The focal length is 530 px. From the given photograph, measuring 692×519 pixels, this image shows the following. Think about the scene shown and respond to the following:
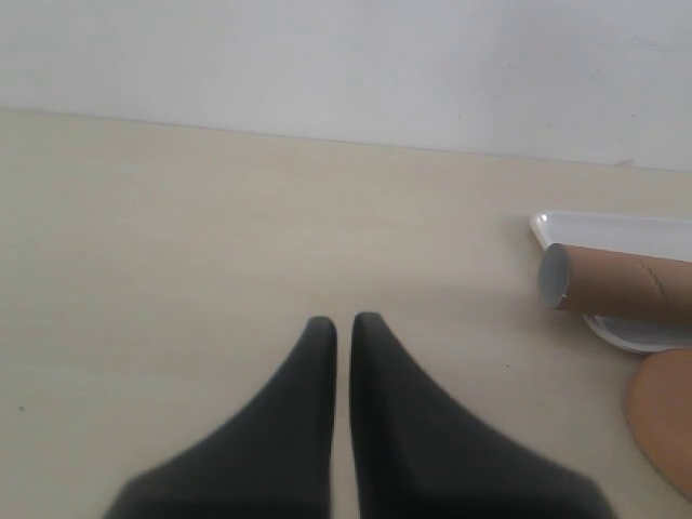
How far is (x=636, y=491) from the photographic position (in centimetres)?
29.5

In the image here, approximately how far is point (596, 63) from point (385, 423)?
25.98 inches

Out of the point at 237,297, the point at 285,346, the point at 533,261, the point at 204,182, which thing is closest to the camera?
the point at 285,346

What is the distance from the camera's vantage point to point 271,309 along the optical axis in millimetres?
400

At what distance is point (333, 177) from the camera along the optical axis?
0.600 m

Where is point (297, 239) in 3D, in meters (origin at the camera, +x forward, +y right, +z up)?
(0.485, -0.042, -0.004)

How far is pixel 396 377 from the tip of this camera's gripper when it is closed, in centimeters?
3.4

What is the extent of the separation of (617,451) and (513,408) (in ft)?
0.201

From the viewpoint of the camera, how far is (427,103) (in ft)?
2.160

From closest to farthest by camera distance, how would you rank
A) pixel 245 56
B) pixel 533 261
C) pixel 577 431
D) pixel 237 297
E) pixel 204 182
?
pixel 577 431
pixel 237 297
pixel 533 261
pixel 204 182
pixel 245 56

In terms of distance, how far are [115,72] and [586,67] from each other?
1.850 feet

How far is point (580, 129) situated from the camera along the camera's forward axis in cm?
66.8

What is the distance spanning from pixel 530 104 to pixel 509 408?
1.416 feet

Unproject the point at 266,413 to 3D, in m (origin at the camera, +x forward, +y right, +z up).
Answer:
(0.075, -0.011, -0.025)

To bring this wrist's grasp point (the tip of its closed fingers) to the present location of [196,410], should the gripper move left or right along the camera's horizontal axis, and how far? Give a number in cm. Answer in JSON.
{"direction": "left", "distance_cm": 9.0}

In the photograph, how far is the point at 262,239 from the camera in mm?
480

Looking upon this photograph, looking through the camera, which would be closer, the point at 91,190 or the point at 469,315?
the point at 469,315

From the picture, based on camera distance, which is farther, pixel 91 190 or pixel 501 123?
pixel 501 123

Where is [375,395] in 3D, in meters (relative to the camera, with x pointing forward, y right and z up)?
(0.083, 0.005, -0.025)

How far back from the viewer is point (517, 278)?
459 millimetres

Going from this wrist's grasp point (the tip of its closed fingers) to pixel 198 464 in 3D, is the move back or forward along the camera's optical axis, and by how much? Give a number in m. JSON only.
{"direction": "back", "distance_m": 0.059}

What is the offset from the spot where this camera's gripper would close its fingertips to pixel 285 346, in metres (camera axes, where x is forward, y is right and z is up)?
(0.249, -0.042, -0.045)

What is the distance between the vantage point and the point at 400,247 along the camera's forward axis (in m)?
0.487

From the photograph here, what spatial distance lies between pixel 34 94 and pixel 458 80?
1.744 ft

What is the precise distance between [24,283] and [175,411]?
7.06 inches

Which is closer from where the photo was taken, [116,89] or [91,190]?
[91,190]

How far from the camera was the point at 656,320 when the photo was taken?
38.2 centimetres
